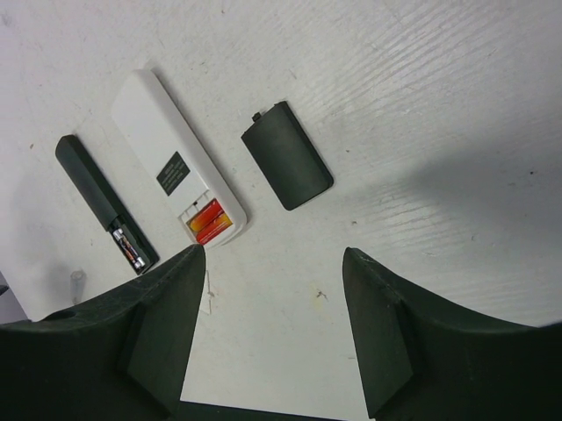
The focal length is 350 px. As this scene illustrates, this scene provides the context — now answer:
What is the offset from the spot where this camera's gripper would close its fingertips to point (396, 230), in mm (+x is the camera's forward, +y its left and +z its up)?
(35, -66, 8)

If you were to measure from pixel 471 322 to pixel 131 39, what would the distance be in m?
0.269

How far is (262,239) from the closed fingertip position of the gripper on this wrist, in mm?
92

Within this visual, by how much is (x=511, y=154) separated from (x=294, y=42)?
0.116 m

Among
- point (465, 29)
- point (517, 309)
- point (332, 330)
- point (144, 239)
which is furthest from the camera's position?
point (144, 239)

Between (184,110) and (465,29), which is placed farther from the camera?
(184,110)

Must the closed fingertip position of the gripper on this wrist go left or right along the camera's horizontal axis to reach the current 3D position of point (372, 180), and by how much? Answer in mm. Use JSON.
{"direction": "right", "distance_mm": 52}

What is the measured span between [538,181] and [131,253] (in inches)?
12.31

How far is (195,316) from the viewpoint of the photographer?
5.25 inches

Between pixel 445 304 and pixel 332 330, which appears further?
pixel 332 330

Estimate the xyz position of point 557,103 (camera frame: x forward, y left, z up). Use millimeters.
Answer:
(131, -106, 41)

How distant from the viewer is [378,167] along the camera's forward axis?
0.585ft

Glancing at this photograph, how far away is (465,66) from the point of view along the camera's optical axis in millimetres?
143

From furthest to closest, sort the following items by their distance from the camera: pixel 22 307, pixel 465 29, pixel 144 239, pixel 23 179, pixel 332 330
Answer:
pixel 22 307 > pixel 23 179 > pixel 144 239 > pixel 332 330 > pixel 465 29

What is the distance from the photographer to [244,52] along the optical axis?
0.198 m

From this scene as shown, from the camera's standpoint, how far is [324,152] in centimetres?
19.2

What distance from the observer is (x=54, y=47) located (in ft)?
0.985

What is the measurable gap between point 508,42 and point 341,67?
0.230 ft

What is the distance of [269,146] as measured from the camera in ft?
0.663

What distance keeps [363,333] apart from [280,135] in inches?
4.68

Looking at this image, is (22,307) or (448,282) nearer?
(448,282)

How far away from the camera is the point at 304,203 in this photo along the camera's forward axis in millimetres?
203

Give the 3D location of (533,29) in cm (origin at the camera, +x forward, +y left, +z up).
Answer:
(12.7, -9.5, 6.7)

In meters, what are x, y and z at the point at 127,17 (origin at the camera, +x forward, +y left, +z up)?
(0.239, 0.106, 0.134)

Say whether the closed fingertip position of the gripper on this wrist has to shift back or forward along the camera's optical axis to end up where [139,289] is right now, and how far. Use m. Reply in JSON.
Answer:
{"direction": "back", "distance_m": 0.057}

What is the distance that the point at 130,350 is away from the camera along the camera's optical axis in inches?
2.91

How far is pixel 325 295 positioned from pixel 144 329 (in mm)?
161
